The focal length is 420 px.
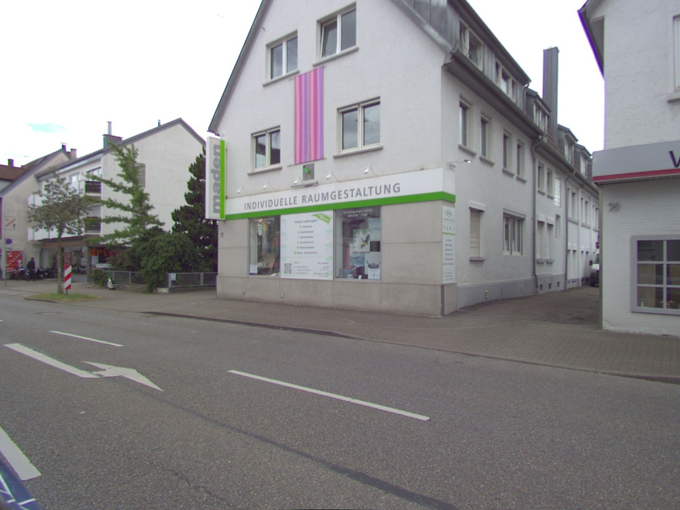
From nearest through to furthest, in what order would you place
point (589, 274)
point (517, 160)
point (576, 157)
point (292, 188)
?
point (292, 188) < point (517, 160) < point (576, 157) < point (589, 274)

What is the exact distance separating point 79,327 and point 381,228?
8.49m

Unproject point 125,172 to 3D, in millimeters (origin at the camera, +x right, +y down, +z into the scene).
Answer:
(-13227, -4947, 25778)

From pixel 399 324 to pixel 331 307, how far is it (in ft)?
11.3

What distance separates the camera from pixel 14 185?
1526 inches

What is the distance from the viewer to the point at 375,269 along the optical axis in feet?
40.8

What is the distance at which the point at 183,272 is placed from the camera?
819 inches

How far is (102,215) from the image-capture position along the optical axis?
29.9m

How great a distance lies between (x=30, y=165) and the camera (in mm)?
45334

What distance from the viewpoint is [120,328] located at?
10.2 m

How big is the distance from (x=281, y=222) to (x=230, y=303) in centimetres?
360

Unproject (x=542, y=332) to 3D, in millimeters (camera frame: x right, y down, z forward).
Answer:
(4176, 1553, 8891)

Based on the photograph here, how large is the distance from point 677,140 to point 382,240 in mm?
6769

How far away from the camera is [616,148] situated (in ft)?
27.2

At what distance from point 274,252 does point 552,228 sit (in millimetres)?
13779

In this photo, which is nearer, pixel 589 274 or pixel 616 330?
pixel 616 330

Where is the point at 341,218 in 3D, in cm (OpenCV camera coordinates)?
(4, -115, 1359)

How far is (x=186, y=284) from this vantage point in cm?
2099

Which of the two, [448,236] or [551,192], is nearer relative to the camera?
[448,236]

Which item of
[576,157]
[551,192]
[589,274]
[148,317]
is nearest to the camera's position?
[148,317]

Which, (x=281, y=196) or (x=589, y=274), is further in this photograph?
(x=589, y=274)

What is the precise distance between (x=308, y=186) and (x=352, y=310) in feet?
14.3

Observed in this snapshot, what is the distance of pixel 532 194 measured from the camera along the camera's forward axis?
18123 millimetres
